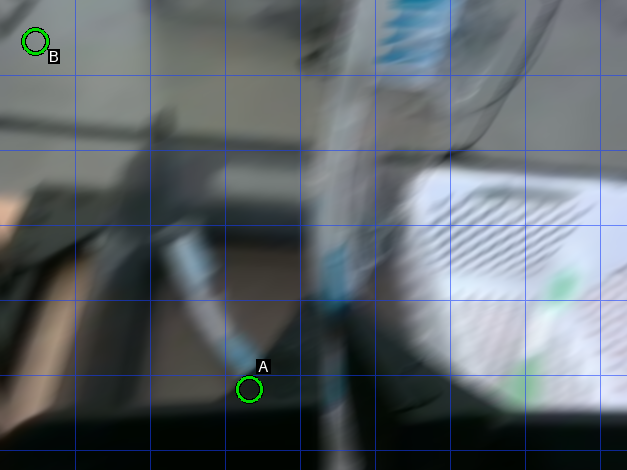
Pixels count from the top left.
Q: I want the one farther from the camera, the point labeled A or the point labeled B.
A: The point labeled B.
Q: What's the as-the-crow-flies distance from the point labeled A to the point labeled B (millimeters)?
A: Around 2446 millimetres.
